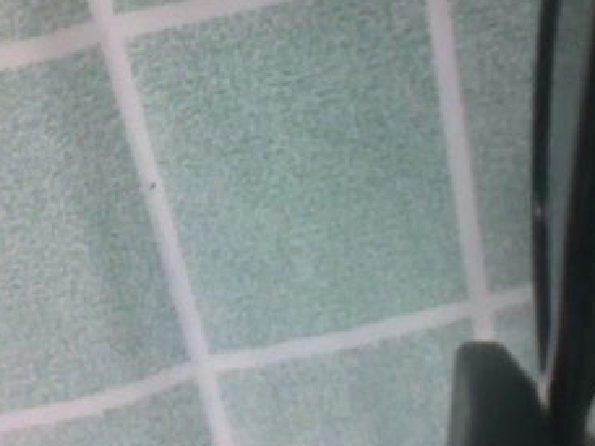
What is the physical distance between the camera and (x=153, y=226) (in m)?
0.129

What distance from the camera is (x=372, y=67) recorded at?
125mm

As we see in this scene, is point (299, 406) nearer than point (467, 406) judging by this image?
No

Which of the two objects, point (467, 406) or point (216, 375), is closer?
point (467, 406)

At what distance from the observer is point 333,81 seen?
0.412 feet

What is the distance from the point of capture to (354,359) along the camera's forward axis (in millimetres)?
141

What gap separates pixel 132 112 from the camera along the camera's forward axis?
124 mm

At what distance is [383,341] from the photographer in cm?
14.0

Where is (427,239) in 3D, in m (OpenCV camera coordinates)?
(0.018, 0.002, 0.135)

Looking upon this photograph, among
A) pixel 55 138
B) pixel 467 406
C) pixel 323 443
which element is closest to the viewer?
pixel 467 406

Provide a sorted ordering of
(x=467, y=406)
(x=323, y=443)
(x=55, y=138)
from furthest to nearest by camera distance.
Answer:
(x=323, y=443), (x=55, y=138), (x=467, y=406)

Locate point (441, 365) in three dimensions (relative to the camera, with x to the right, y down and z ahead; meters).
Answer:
(0.021, 0.021, 0.143)

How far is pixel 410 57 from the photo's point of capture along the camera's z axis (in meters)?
0.126

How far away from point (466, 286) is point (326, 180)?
0.086 ft

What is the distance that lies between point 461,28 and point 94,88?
46 millimetres

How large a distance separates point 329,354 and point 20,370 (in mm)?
43

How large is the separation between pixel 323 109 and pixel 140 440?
0.179 feet

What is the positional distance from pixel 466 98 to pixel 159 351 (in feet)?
0.177

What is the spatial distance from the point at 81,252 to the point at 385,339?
4.4cm

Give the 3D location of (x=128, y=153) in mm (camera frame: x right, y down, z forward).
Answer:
(-22, -9, 125)

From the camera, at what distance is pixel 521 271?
13.9 cm

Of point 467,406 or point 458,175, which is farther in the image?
point 458,175

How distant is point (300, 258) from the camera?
0.439ft
